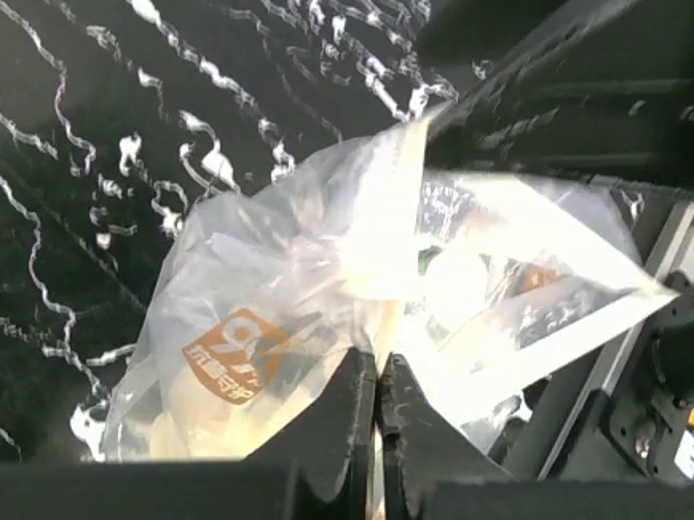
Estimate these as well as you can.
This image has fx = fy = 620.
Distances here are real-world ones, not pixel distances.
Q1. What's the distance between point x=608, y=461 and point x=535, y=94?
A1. 357 millimetres

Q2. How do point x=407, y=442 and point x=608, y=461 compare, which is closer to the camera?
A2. point x=407, y=442

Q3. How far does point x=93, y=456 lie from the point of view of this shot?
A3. 279 millimetres

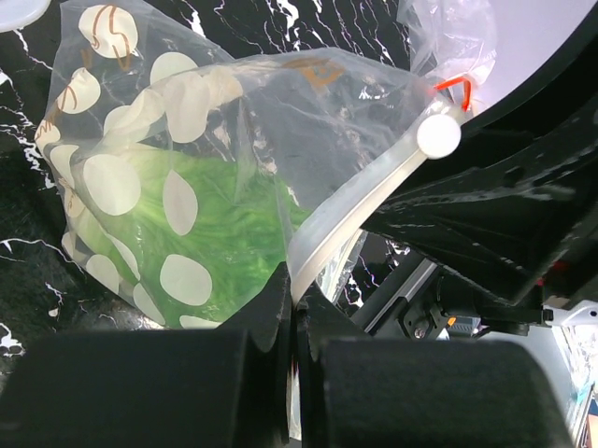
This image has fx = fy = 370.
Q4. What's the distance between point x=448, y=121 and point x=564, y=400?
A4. 870 millimetres

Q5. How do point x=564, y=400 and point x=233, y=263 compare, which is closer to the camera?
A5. point x=233, y=263

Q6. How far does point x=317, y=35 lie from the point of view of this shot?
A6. 450 millimetres

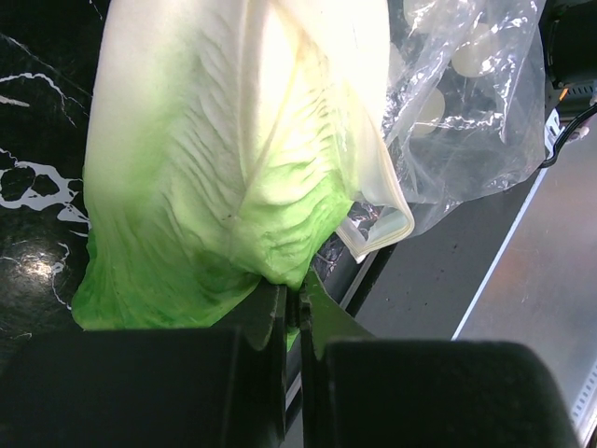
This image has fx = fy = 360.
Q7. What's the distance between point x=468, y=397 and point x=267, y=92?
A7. 79 millimetres

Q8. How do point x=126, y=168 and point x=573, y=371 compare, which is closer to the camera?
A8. point x=126, y=168

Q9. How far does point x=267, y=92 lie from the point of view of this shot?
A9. 90 millimetres

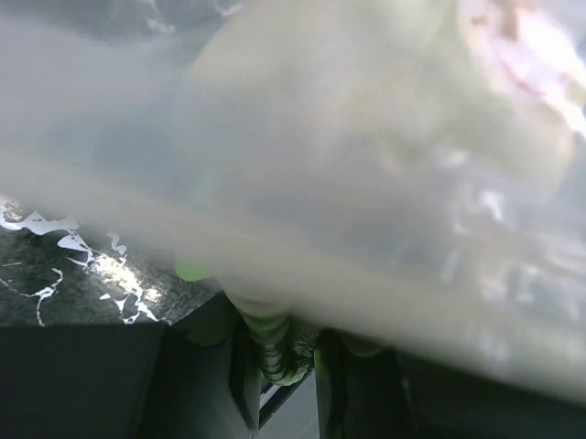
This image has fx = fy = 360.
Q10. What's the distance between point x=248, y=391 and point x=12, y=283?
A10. 138 millimetres

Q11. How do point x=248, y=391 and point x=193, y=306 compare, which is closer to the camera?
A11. point x=248, y=391

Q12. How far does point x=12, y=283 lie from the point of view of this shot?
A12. 157 millimetres

